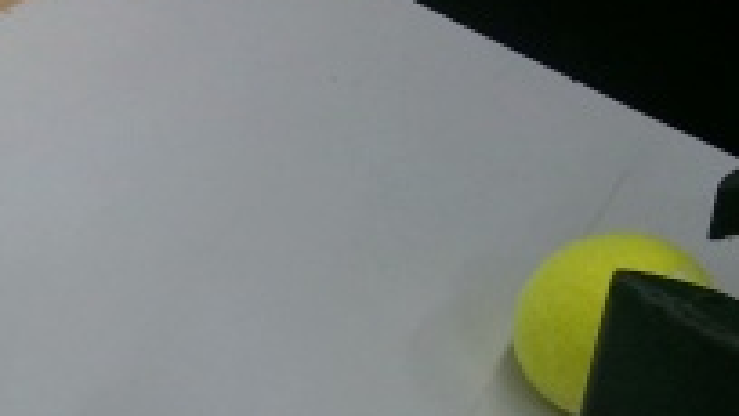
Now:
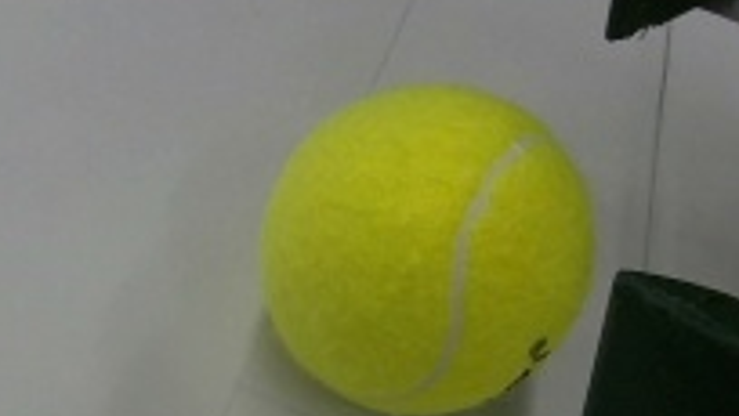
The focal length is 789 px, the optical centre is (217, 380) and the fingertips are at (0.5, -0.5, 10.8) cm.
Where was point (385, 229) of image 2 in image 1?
[599, 301]
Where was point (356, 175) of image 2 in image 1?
[586, 272]
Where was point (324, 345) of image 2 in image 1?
[550, 363]
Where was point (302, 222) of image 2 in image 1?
[549, 294]
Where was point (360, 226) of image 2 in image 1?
[582, 298]
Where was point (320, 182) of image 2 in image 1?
[564, 275]
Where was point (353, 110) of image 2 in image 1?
[586, 240]
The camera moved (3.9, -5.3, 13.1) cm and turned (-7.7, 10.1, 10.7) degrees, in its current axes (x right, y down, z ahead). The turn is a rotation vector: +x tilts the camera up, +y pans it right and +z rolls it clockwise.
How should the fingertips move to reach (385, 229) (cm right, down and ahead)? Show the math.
Same point in image 1: (599, 301)
Lens distortion: small
Corrected for the turn = (599, 301) rotated by (7.7, -10.1, -10.7) degrees = (418, 146)
Parallax in y = 146 - 229 = -83 px
Pixels from centre = 146 - 380 = -234 px
Depth = (focal length * move down - pixels from centre * move ahead) / parallax = (789 * (-5.3) - (-234) * 13.1) / (-83) = (-4181.7 - (-3065.4)) / (-83) = -1116.3 / (-83) = 13.4 cm
Right of the camera = (x - centre x) * depth / focal length = (385 - 217) * 13.4 / 789 = 2.9 cm
Down from the camera = (y - centre y) * depth / focal length = (229 - 380) * 13.4 / 789 = -2.6 cm
Offset = (right, down, depth) - fingertips = (2.9, -2.6, 13.4) - (0.5, -0.5, 10.8) = (2.4, -2.1, 2.6) cm
Between the fingers? no
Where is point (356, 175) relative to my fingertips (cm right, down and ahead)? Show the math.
Same point in image 1: (586, 272)
Lens distortion: small
Corrected for the turn = (586, 272) rotated by (7.7, -10.1, -10.7) degrees = (403, 119)
Parallax in y = 119 - 175 = -56 px
Pixels from centre = 119 - 380 = -261 px
Depth = (focal length * move down - pixels from centre * move ahead) / parallax = (789 * (-5.3) - (-261) * 13.1) / (-56) = (-4181.7 - (-3419.1)) / (-56) = -762.6 / (-56) = 13.6 cm
Right of the camera = (x - centre x) * depth / focal length = (356 - 217) * 13.6 / 789 = 2.4 cm
Down from the camera = (y - centre y) * depth / focal length = (175 - 380) * 13.6 / 789 = -3.5 cm
Offset = (right, down, depth) - fingertips = (2.4, -3.5, 13.6) - (0.5, -0.5, 10.8) = (1.9, -3.0, 2.8) cm
Between the fingers? no
